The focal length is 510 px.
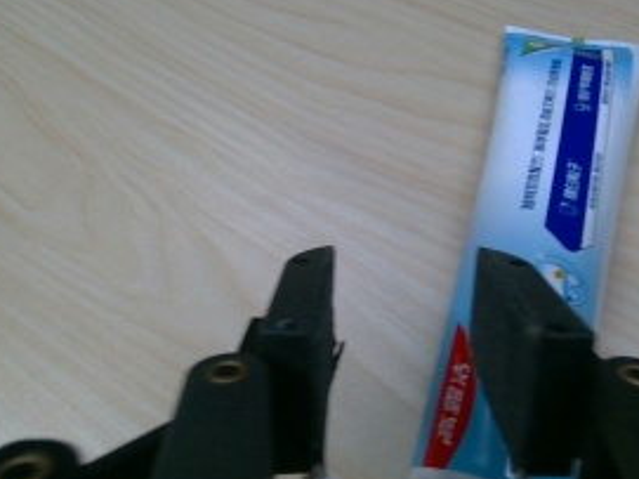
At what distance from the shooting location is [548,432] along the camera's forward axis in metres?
0.072

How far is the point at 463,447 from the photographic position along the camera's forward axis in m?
0.132

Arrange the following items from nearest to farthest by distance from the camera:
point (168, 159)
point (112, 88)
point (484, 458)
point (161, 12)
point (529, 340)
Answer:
point (529, 340) < point (484, 458) < point (168, 159) < point (112, 88) < point (161, 12)

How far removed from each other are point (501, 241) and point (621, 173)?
0.047 meters

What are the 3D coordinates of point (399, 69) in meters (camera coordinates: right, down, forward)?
(0.034, -0.071, 0.213)

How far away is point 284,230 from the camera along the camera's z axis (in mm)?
181

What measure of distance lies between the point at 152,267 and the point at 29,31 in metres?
0.154

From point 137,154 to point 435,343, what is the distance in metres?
0.136

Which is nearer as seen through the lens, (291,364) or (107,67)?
(291,364)

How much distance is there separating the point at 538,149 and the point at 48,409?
17.5 cm

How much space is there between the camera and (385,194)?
183mm

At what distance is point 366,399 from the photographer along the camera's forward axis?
0.491 feet

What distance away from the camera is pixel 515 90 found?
0.586ft

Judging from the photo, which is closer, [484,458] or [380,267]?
[484,458]

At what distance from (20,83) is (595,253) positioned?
244 millimetres

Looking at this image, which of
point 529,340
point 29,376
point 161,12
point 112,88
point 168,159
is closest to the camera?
point 529,340

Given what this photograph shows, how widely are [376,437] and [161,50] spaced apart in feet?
0.622

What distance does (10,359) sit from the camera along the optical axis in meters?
0.171

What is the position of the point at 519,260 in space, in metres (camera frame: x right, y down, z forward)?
(0.037, 0.004, 0.092)

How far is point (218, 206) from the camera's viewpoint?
190 millimetres

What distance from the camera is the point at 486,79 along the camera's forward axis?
20.5 cm

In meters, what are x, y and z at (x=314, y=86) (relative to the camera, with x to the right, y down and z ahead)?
(-0.002, -0.063, 0.214)
